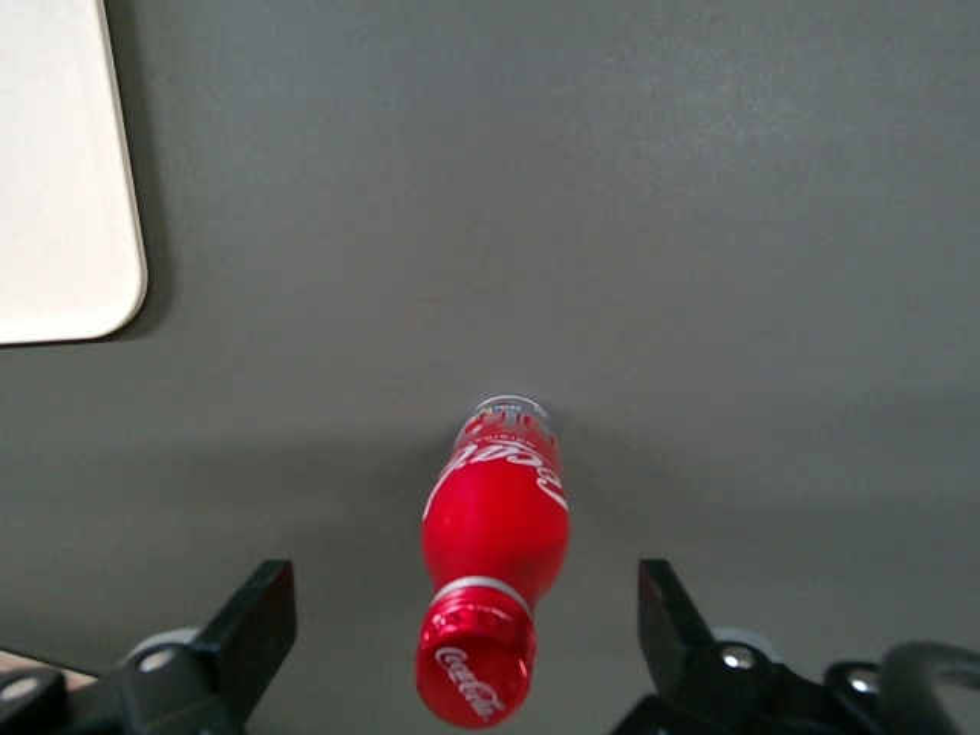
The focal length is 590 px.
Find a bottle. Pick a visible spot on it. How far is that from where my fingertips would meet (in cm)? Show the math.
Where the fingertips would meet: pixel (459, 571), depth ≈ 15.5 cm
Bottle: pixel (495, 516), depth ≈ 17.0 cm
Forward = object depth − fingertip depth = 17.0 − 15.5 = 1.5 cm
Right of the fingertips ≈ 0.9 cm
Down from the fingertips ≈ -1.1 cm
Distance = √(forward² + right² + down²) = √(1.5² + 0.9² + (-1.1)²) = 2.1 cm
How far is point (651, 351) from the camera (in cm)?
29.6
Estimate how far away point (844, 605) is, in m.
0.315
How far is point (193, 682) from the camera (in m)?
0.097
